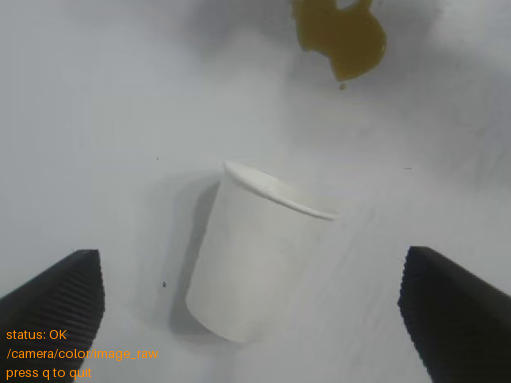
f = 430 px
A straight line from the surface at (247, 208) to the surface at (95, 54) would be 6.3 inches long.
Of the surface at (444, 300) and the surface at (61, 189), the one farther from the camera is the surface at (61, 189).
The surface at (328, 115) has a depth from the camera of 11.0 inches.
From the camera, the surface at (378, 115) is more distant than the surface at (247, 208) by 2.7 inches.
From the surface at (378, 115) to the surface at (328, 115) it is 1.3 inches.
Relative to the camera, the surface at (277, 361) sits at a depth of 11.0 inches.
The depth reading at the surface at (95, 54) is 11.1 inches.
